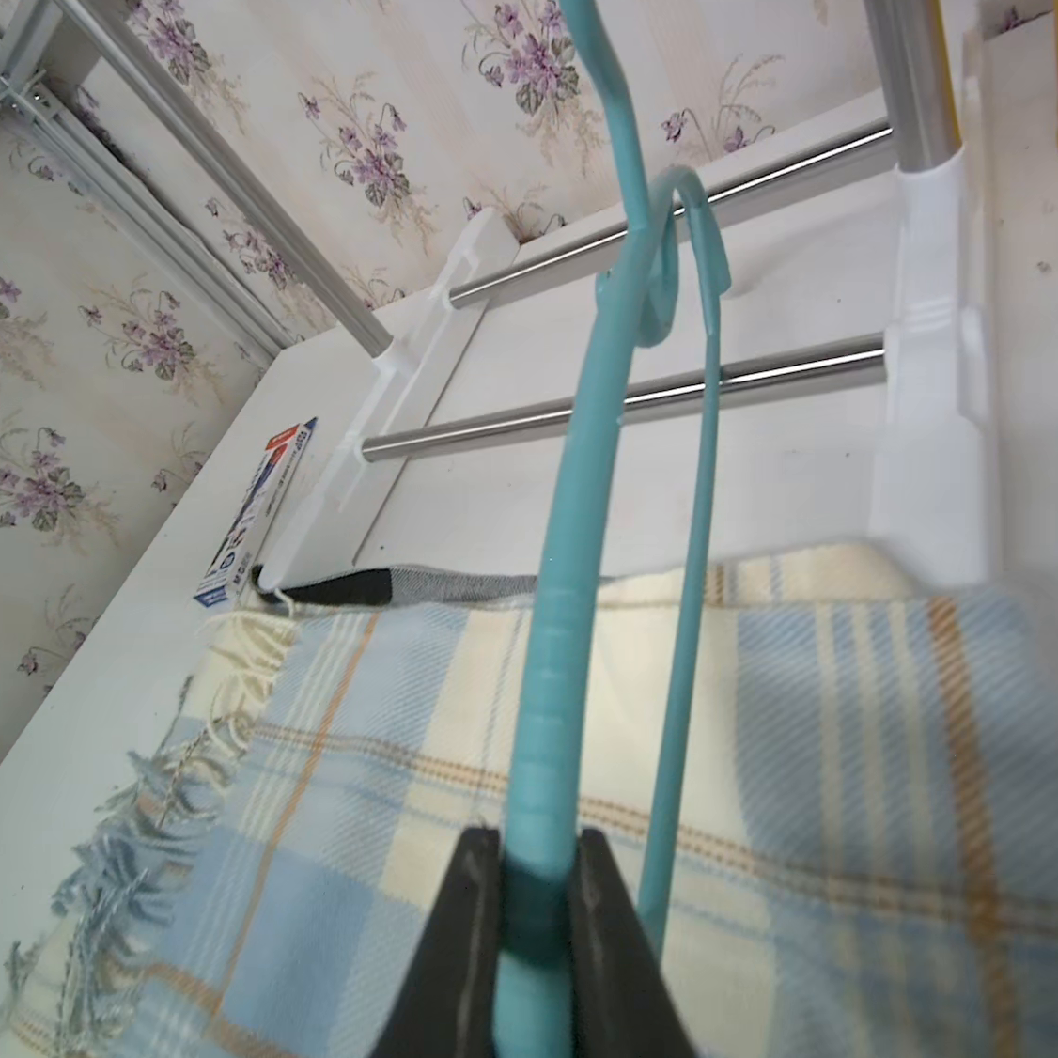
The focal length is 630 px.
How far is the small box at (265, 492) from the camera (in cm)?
57.4
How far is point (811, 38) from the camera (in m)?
0.444
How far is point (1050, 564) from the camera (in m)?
0.201
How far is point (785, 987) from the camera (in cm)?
15.5
